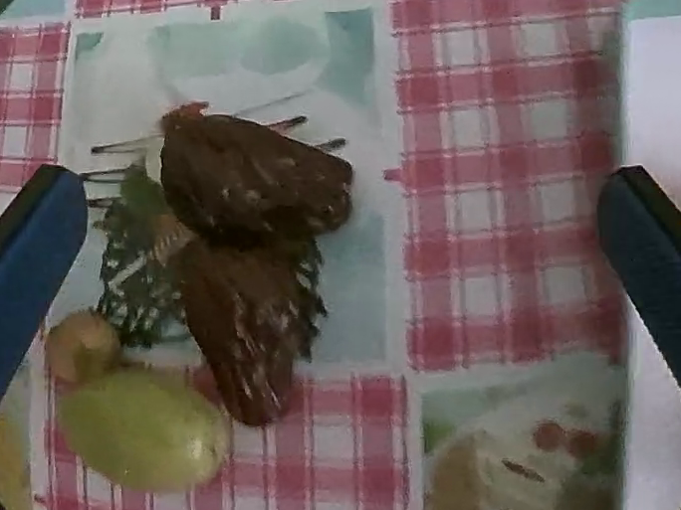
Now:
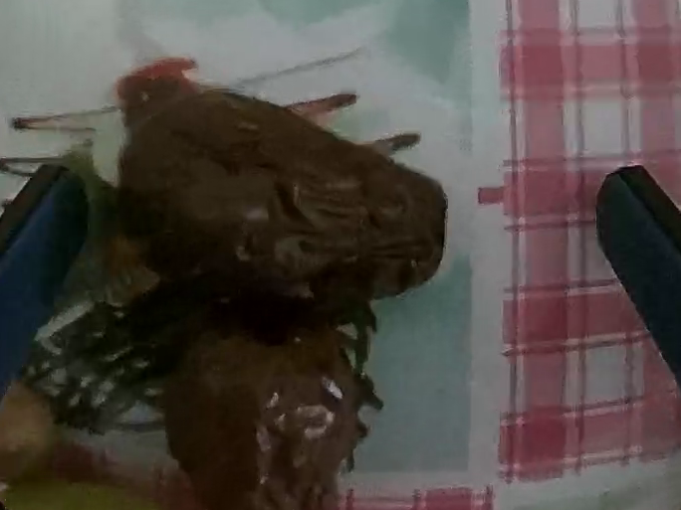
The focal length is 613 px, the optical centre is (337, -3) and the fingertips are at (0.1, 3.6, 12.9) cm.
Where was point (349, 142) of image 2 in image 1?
[293, 140]
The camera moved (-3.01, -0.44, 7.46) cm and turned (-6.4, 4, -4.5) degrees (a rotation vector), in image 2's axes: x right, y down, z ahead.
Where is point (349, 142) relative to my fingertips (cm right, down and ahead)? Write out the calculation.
Match in image 1: (293, 140)
Lens distortion: small
Without the rotation = (293, 140) rotated by (6.4, -4, 4.5) degrees = (243, 65)
Disparity in x = 243 − 349 = -106 px
Pixels from centre = 243 − 337 = -94 px
Depth = (focal length × move right − pixels from centre × move ahead) / disparity = (613 × (-3.01) − (-94) × 7.46) / (-106) = (-1845.13 − (-701.24)) / (-106) = -1143.89 / (-106) = 10.8 cm
Right of the camera = (x − centre x) × depth / focal length = (349 − 337) × 10.8 / 613 = 0.2 cm
Down from the camera = (y − centre y) × depth / focal length = (142 − (-3)) × 10.8 / 613 = 2.6 cm
Offset = (right, down, depth) − fingertips = (0.2, 2.6, 10.8) − (0.1, 3.6, 12.9) = (0.1, -1.0, -2.1) cm
Between the fingers? maybe
